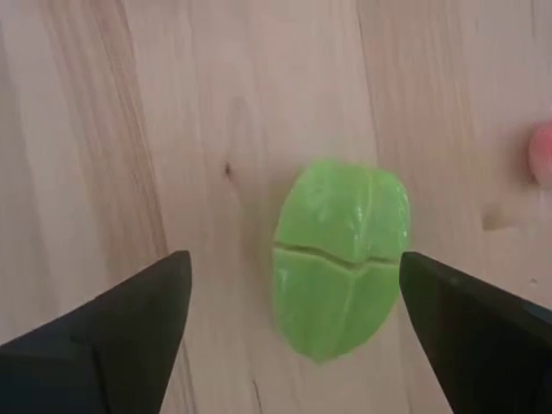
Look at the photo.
Depth reading at the point at (35, 358)? -> 4.2 centimetres
Depth reading at the point at (220, 196)? -> 15.5 centimetres
Depth reading at the point at (284, 55)? -> 15.4 centimetres
Depth reading at the point at (409, 337)? -> 17.1 centimetres
Depth reading at the point at (39, 74)? -> 14.1 centimetres
